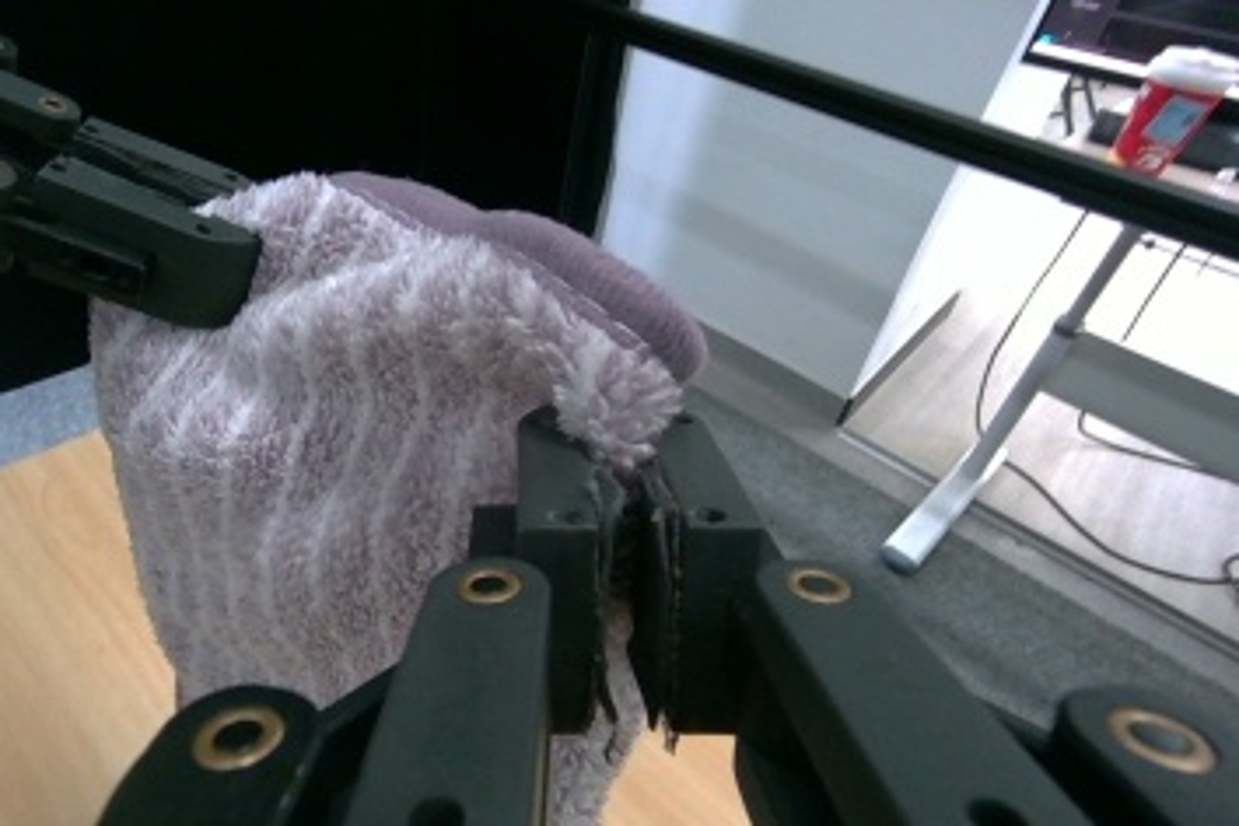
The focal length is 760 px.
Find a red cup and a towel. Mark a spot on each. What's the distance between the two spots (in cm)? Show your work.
Red cup: at (1191, 75), depth ≈ 87.0 cm
Towel: at (309, 428), depth ≈ 14.4 cm
Gap in the image plane ≈ 89.4 cm
Depth gap = 87.0 - 14.4 = 72.6 cm
Distance = √(gap in the image plane² + depth gap²) = √(89.4² + 72.6²) = 115.2 cm
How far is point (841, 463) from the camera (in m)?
1.596
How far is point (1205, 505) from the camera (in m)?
1.640
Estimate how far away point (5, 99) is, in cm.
15.1
